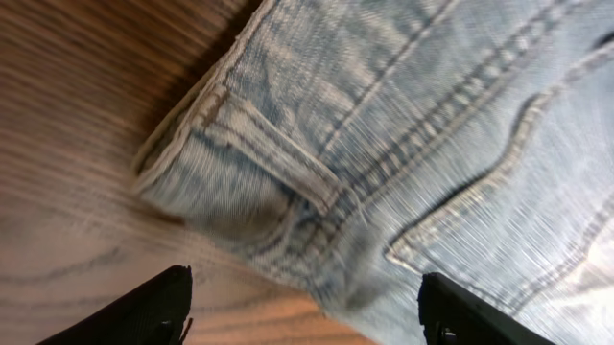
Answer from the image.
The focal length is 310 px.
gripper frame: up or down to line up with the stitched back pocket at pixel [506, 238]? down
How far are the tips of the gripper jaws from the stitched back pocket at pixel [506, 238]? roughly 13.2 centimetres
